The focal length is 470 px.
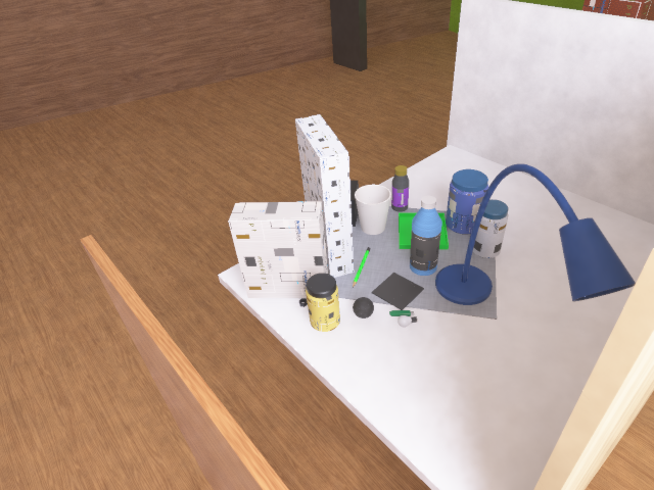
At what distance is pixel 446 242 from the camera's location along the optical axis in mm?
1095

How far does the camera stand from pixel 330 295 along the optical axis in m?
0.860

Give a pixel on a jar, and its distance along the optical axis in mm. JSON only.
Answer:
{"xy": [465, 199], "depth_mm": 1050}

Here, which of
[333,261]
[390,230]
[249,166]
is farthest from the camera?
[249,166]

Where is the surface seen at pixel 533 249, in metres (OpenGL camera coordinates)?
(0.473, -0.011, -1.064)

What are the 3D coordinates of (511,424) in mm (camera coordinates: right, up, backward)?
(297, -288, -748)

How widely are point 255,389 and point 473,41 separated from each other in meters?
1.299

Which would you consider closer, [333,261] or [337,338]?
[337,338]

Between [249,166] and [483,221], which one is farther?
[249,166]

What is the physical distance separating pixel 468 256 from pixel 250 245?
0.429m

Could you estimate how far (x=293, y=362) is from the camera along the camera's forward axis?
1.721 m

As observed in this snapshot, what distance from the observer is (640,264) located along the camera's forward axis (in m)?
1.002

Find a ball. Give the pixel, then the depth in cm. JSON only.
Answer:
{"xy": [363, 307], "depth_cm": 91.3}

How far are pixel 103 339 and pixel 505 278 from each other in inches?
62.26

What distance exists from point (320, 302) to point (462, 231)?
43.8 centimetres

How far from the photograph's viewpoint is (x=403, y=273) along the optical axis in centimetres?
103.0

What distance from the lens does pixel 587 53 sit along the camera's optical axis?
3.417 ft

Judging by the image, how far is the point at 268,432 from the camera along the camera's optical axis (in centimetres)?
151.7

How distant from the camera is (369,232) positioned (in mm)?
1137
